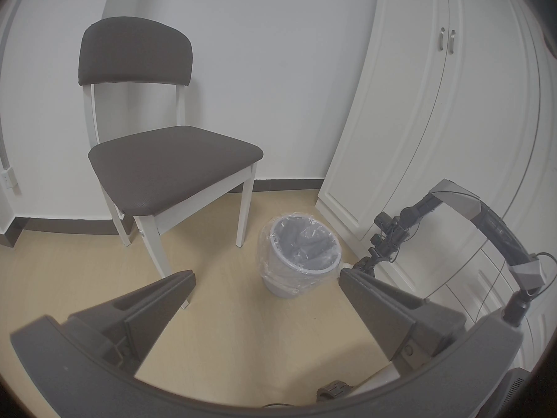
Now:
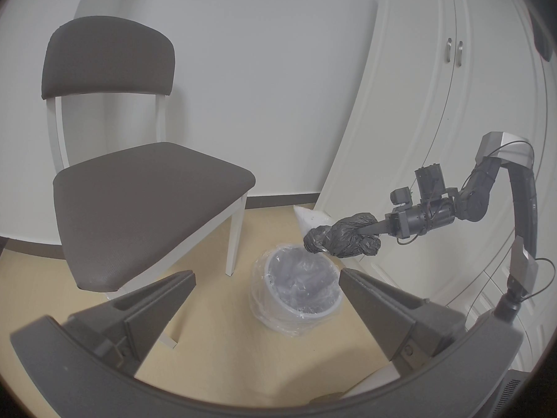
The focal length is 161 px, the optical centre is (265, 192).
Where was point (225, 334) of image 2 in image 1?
[233, 297]
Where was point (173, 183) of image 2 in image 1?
[196, 151]
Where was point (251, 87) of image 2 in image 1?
[260, 77]
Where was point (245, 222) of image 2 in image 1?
[255, 201]
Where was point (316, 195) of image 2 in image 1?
[321, 181]
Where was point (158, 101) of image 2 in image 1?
[178, 90]
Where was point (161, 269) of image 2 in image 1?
[185, 214]
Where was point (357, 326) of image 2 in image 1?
hidden
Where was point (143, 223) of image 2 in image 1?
[176, 173]
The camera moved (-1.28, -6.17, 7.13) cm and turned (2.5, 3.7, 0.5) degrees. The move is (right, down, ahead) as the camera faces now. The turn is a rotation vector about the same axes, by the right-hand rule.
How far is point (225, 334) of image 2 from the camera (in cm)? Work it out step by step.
Same point in image 1: (233, 297)
Lens distortion: too large to triangulate
Depth by eye ≈ 39.2 cm
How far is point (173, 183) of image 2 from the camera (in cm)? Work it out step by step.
Same point in image 1: (196, 151)
Lens distortion: too large to triangulate
Depth by eye ≈ 27.6 cm
